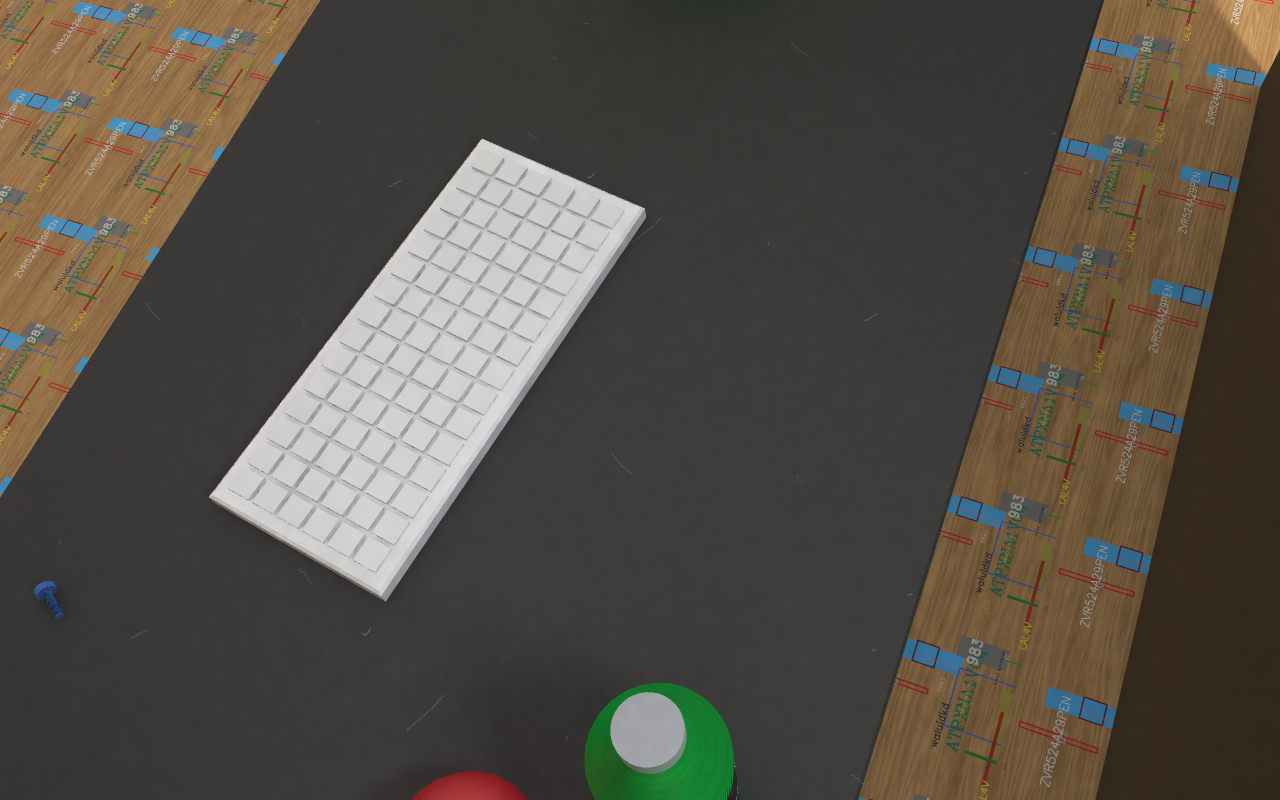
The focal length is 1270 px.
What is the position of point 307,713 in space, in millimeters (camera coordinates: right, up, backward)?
(-186, -176, -710)

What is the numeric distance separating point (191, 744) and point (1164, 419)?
1.176 m

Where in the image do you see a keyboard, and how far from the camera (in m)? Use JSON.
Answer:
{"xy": [429, 367], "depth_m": 0.785}

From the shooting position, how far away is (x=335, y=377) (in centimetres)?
78.8

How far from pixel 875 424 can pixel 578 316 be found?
19.9cm

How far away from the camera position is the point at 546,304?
79.8 centimetres

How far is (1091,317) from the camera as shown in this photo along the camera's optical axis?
155.5 centimetres

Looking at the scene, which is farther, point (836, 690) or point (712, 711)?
point (836, 690)

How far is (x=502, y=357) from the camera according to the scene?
0.783 m

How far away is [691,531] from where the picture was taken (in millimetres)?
738

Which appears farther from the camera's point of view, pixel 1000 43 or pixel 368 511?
pixel 1000 43

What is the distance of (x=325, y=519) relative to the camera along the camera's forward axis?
0.744m

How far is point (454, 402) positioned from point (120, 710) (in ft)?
0.848

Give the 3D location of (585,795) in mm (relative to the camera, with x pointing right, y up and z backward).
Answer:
(-29, -211, -676)

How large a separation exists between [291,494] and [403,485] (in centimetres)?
6.8

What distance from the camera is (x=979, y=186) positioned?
2.716 ft

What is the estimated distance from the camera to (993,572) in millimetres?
1422

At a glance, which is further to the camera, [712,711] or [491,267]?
[491,267]
